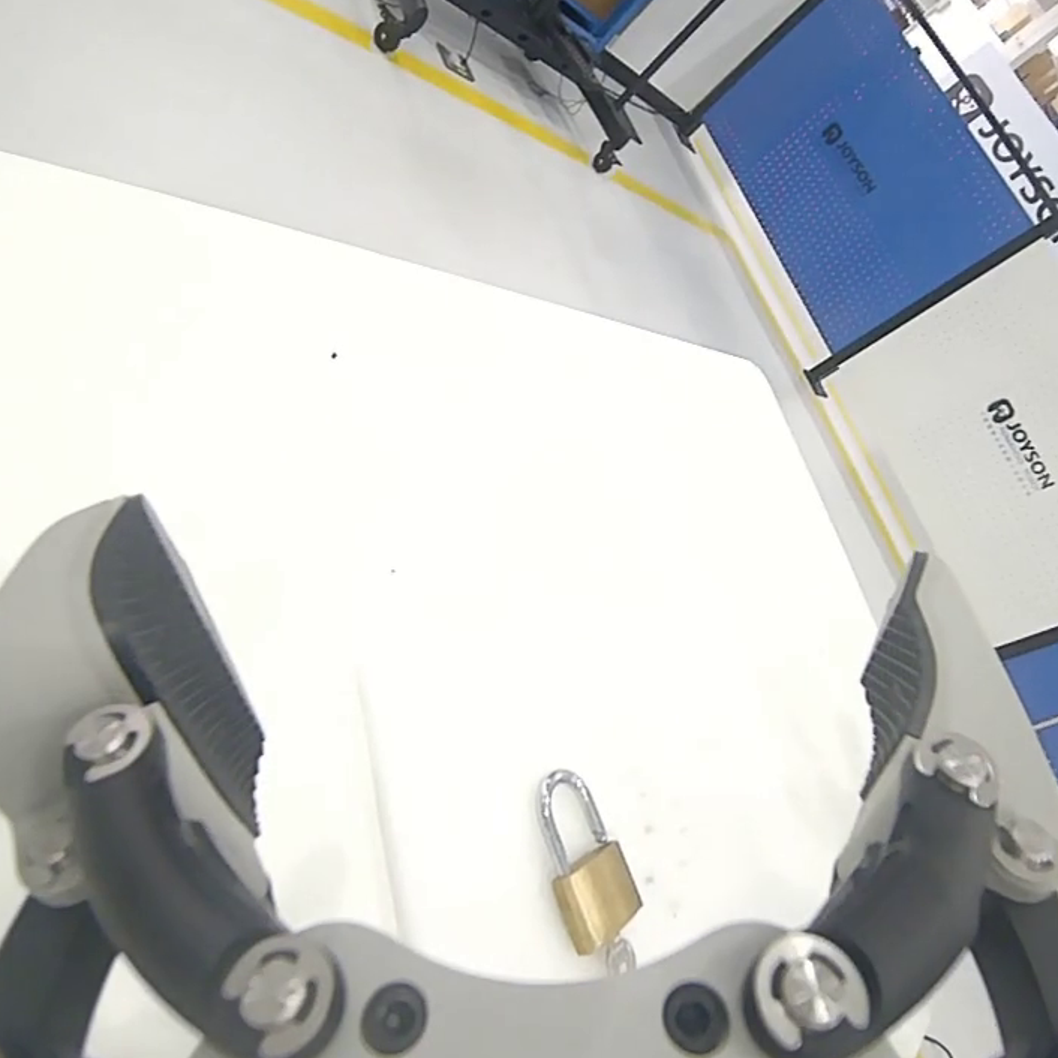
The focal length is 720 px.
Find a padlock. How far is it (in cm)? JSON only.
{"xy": [598, 899], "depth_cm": 32.6}
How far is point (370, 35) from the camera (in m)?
1.889
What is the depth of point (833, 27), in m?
3.138
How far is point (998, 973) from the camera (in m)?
0.079
